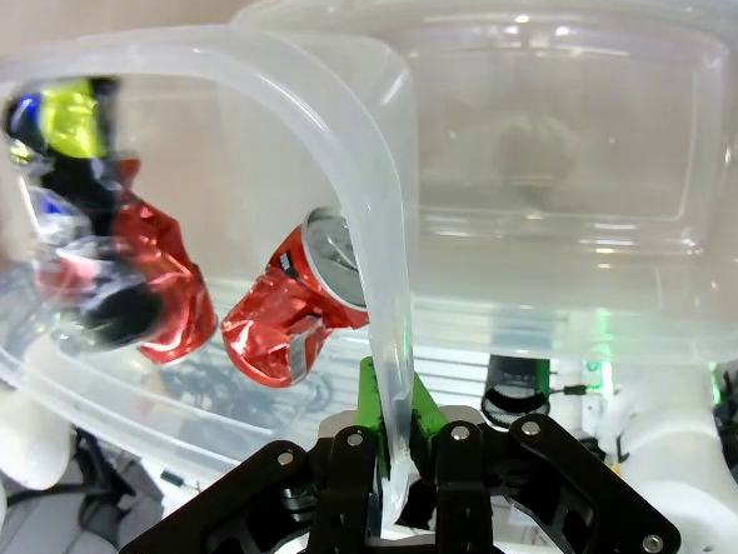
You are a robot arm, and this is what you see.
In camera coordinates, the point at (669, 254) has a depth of 0.287 meters.
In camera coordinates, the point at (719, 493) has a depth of 0.266 meters.
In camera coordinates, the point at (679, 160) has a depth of 0.251 meters.
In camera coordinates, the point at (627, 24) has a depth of 0.219 meters.
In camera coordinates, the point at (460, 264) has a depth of 0.349 meters.
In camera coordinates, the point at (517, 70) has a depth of 0.260 meters.
